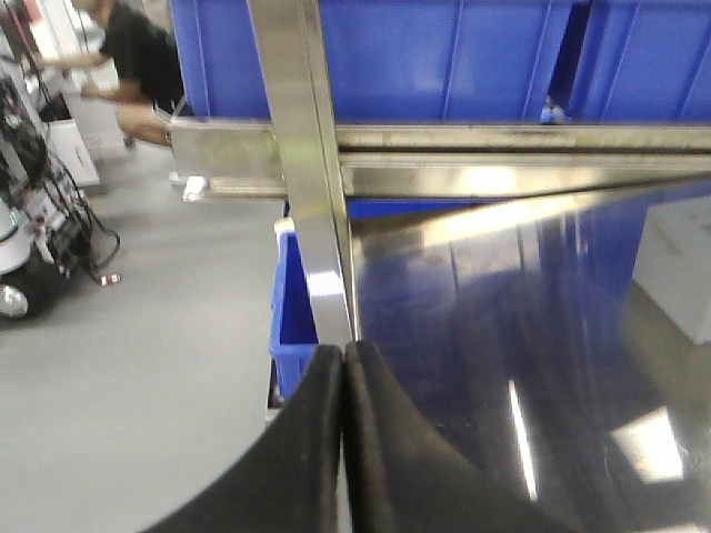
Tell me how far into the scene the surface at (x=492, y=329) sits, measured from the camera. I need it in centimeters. Approx. 48.1 cm
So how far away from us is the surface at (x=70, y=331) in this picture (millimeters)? Approx. 1811 mm
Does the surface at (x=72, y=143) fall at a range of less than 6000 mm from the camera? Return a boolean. True
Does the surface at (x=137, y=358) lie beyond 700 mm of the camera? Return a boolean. True
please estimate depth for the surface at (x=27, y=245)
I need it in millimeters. Approx. 1780 mm
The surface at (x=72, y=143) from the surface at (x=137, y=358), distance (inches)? Approx. 48.5 in
